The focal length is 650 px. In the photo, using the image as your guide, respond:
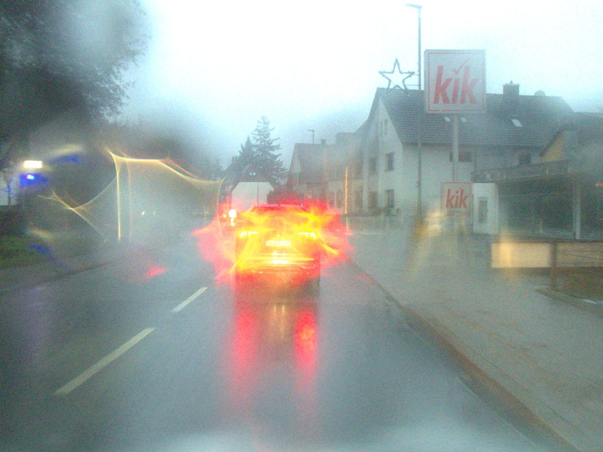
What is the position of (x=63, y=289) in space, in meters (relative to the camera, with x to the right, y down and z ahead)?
(-4.71, 1.20, 12.91)

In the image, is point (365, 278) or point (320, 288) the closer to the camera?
point (320, 288)

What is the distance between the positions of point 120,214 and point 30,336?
160 ft

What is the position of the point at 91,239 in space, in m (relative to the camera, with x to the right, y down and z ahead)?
(-8.77, 0.55, 27.18)

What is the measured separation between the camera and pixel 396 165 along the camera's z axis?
5047 cm

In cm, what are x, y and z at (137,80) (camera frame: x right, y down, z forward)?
(-643, -544, 2541)

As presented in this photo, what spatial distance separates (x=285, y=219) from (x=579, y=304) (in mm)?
5568

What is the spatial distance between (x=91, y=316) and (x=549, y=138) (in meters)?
35.9

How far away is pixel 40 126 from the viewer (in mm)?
20821

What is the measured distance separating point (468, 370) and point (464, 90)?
54.3ft

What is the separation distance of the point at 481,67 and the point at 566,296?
1299cm

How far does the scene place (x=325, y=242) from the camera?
42.6 ft

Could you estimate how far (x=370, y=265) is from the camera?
1789 cm

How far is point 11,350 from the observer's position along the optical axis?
725cm

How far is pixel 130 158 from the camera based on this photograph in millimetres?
23682

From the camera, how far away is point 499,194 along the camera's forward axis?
3816 cm

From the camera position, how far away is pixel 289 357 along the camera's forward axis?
1274 centimetres

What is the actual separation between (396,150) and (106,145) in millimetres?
32776

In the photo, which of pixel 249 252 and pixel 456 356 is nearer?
pixel 456 356

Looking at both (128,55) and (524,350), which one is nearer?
(524,350)

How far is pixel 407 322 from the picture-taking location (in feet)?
29.8

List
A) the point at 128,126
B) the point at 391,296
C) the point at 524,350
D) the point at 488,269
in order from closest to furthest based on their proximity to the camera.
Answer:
the point at 524,350 < the point at 391,296 < the point at 488,269 < the point at 128,126

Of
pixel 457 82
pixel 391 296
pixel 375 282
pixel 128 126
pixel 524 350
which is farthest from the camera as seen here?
pixel 128 126
